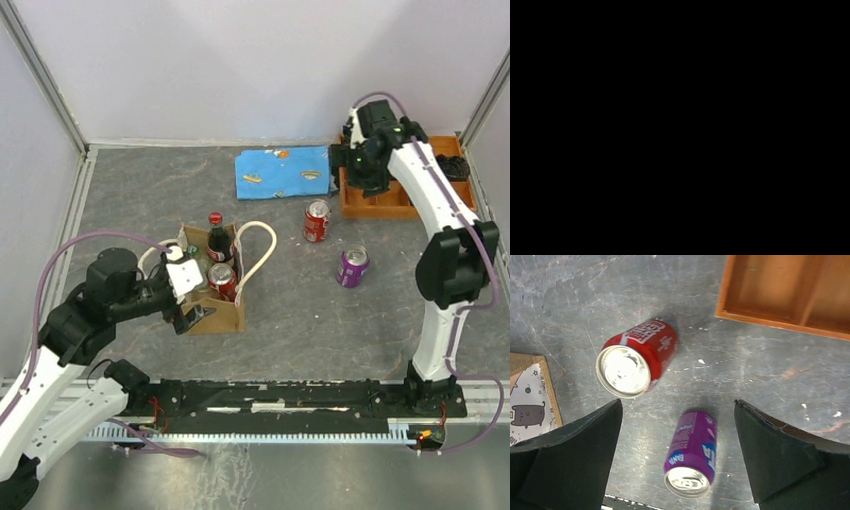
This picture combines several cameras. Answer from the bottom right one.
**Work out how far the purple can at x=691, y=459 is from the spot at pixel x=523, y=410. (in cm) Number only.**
27.3

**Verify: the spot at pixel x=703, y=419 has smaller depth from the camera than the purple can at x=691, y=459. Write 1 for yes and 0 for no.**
0

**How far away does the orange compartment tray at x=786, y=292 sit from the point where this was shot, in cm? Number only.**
23.5

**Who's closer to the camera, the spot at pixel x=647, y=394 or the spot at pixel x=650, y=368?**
spot at pixel x=650, y=368

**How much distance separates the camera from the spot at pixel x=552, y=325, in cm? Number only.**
31.7

